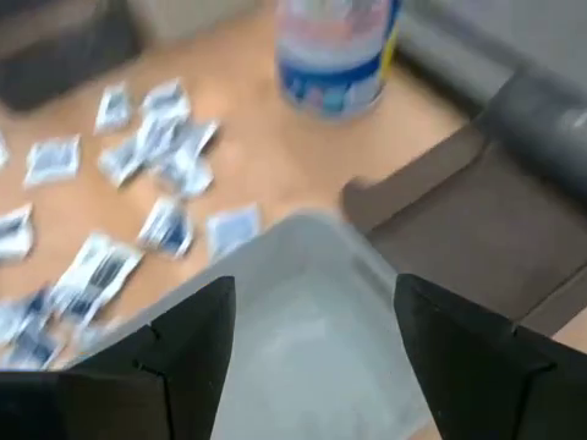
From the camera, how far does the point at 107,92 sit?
0.444 m

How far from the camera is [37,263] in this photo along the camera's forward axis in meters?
0.334

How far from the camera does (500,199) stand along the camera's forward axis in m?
0.338

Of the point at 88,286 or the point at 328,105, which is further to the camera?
the point at 328,105

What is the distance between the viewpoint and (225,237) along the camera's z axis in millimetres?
335

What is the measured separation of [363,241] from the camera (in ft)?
1.068

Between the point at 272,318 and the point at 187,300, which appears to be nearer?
the point at 187,300

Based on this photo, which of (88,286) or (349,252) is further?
(88,286)

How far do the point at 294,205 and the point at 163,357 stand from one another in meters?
0.290

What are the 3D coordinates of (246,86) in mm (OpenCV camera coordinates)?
(-52, -146, 432)

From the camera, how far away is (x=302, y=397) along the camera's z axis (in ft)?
0.873

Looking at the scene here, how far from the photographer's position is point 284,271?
0.310 m

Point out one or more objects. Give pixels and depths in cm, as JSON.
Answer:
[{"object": "pale bin", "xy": [297, 318], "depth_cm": 29.4}]

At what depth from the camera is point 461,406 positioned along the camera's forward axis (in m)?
0.076

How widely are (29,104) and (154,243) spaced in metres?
0.263

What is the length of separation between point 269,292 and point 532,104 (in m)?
0.261

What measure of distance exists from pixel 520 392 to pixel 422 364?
3.1 cm

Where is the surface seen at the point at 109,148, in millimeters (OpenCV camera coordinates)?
(-190, -74, 398)
